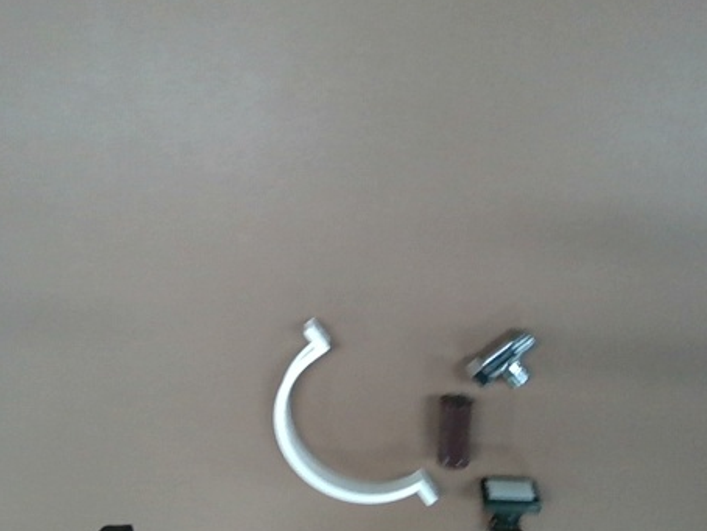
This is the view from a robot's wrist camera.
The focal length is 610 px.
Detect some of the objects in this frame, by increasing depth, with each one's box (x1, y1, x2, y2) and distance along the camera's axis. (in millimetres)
- shiny metal fitting: [466, 330, 536, 388], 511 mm
- dark brown cylinder: [438, 394, 473, 469], 523 mm
- black plastic part: [480, 476, 542, 529], 547 mm
- white curved handle: [273, 319, 439, 506], 552 mm

